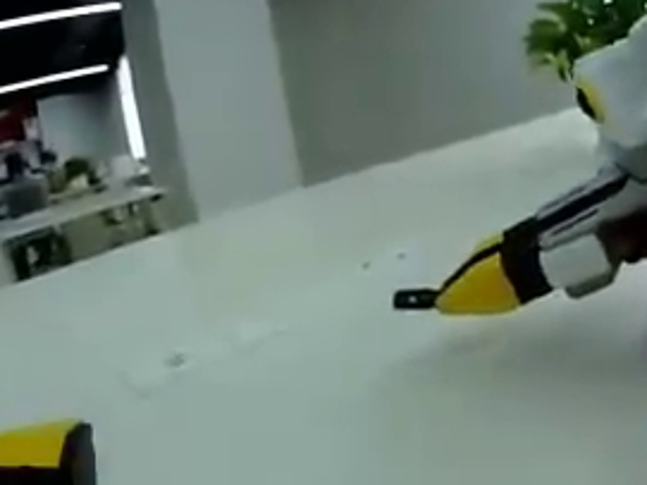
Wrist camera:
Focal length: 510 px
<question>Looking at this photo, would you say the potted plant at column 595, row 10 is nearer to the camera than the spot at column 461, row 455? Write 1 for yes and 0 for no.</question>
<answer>0</answer>
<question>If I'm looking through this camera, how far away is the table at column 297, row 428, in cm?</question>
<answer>about 24.9 centimeters</answer>
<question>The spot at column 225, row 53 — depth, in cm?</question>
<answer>about 251.3 centimeters</answer>
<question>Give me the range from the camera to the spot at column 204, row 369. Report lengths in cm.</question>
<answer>about 33.4 centimeters</answer>
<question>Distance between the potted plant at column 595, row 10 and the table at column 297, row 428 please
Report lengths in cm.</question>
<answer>about 87.4 centimeters</answer>
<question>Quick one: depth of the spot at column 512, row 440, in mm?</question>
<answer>about 199 millimeters</answer>
